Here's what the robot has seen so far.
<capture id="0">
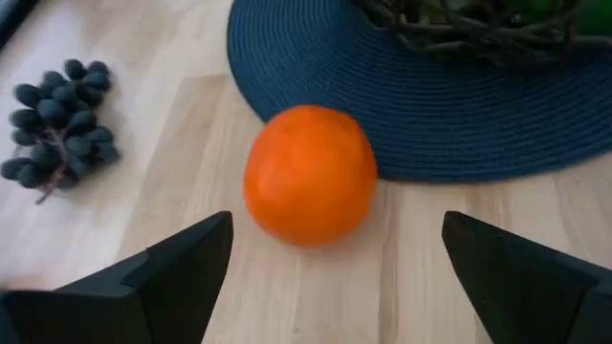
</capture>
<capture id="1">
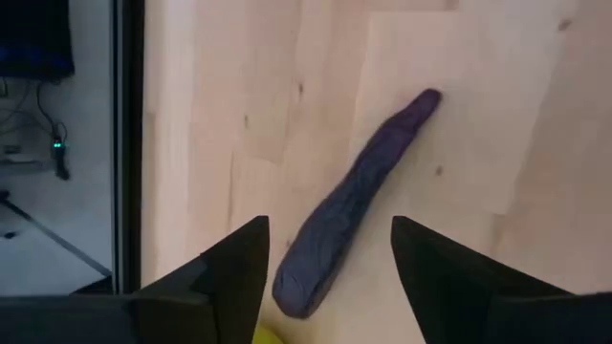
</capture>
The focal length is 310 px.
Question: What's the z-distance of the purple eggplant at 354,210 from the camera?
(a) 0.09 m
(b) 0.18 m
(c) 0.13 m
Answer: (b)

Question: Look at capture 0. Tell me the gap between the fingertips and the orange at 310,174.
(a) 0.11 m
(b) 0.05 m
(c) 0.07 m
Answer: (b)

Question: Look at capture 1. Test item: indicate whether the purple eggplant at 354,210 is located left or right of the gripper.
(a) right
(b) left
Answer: (a)

